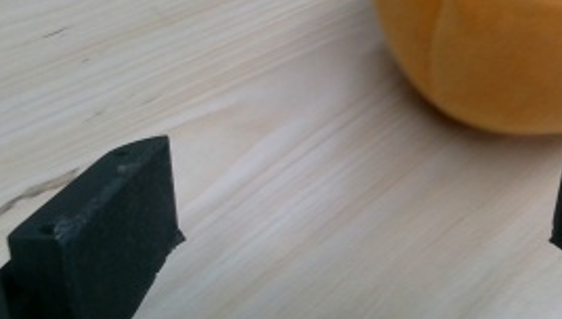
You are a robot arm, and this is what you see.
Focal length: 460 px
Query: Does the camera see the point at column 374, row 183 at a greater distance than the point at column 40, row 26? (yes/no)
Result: No
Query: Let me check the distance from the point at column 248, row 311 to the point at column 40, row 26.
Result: Approx. 169 mm
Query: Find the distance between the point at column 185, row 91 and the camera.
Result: Approx. 194 mm
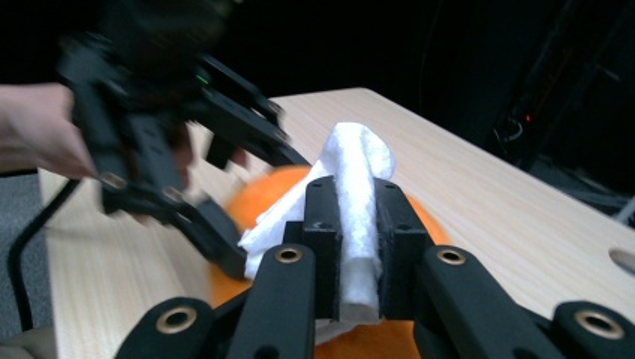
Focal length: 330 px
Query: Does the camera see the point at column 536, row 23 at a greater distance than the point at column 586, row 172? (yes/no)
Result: No
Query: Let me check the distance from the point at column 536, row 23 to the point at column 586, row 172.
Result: Approx. 796 mm
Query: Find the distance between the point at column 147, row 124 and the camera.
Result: Approx. 148 mm
